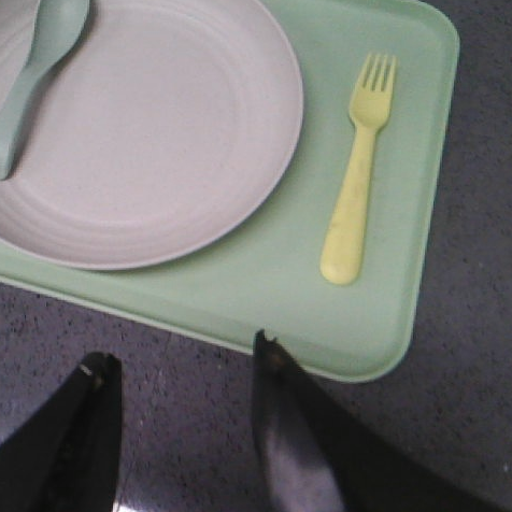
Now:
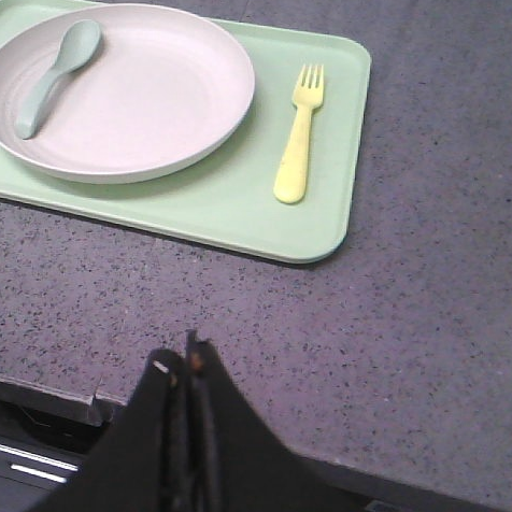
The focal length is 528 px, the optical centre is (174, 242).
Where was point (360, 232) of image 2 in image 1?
[425, 326]
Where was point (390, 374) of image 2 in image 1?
out of view
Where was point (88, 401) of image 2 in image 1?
out of view
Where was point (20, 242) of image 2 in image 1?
[5, 336]
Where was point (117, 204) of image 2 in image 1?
[122, 282]
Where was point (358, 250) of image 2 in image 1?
[422, 355]
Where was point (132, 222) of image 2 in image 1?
[141, 313]
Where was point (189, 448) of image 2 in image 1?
on the gripper
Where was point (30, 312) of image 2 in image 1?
hidden
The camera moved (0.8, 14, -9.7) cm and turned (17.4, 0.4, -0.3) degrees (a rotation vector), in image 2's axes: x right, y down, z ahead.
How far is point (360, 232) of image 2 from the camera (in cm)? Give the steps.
In image 1: (425, 326)
Lens distortion: small
Corrected for the turn = (425, 326) rotated by (-17.4, -0.4, 0.3) degrees = (445, 505)
Disparity in y = 505 - 232 = 273 px
Pixels from centre = 505 - 242 = 263 px
Depth = (focal length * move down - pixels from centre * move ahead) / disparity = (528 * 14 - 263 * (-9.7)) / 273 = (7392 - (-2551.1)) / 273 = 9943.1 / 273 = 36.4 cm
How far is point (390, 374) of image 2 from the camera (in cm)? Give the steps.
In image 1: out of view, so can't triangulate
Depth ≈ 30.2 cm
